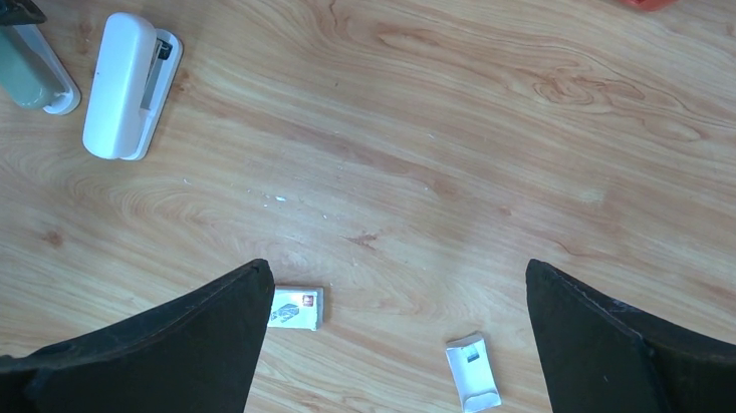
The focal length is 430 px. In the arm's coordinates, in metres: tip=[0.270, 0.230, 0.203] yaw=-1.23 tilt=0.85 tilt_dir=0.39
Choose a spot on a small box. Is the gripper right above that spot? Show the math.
Small box: at (297, 308)
Where the gripper would land: (409, 235)
Gap right in the image ≈ -0.085 m
Gap up in the image ≈ -0.055 m
Image right, in the arm's axes = (cos(yaw), sin(yaw)) = (cos(-1.23), sin(-1.23)) = (0.334, -0.942)
Image up, in the arm's axes = (-sin(yaw), cos(yaw)) = (0.942, 0.334)
Move = gap right × image right + gap up × image up = -0.085 × (0.334, -0.942) + (-0.055) × (0.942, 0.334) = (-0.080, 0.062) m
Target = tip + move = (0.270, 0.230) + (-0.080, 0.062) = (0.190, 0.292) m
Distance to move = √((-0.080)² + 0.062²) = 0.101 m
Lined up (within 0.02 m)? 0.101 ≥ 0.02, so no
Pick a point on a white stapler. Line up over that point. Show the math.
White stapler: at (129, 85)
Where the gripper would land: (409, 235)
Gap right in the image ≈ -0.195 m
Gap up in the image ≈ 0.109 m
Image right, in the arm's axes = (cos(yaw), sin(yaw)) = (cos(-1.23), sin(-1.23)) = (0.334, -0.942)
Image up, in the arm's axes = (-sin(yaw), cos(yaw)) = (0.942, 0.334)
Move = gap right × image right + gap up × image up = -0.195 × (0.334, -0.942) + 0.109 × (0.942, 0.334) = (0.038, 0.220) m
Target = tip + move = (0.270, 0.230) + (0.038, 0.220) = (0.308, 0.450) m
Distance to move = √(0.038² + 0.220²) = 0.223 m
Lined up to begin with (within 0.02 m)? 0.223 ≥ 0.02, so no
